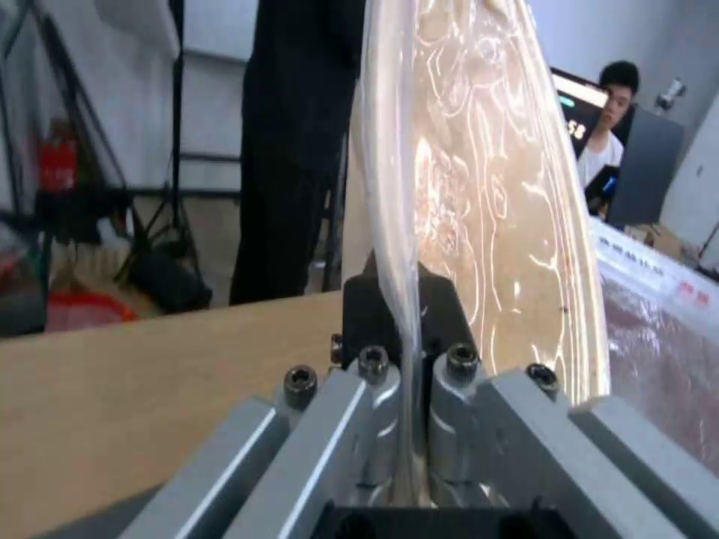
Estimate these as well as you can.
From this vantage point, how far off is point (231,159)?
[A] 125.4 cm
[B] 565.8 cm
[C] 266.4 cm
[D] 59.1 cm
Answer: C
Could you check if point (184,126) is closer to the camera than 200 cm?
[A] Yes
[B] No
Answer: B
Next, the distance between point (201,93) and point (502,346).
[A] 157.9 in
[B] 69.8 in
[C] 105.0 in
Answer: C
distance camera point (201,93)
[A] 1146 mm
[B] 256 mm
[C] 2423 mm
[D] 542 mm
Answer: C
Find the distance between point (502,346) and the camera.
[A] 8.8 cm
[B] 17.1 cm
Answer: B
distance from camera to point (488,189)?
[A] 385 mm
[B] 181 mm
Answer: B
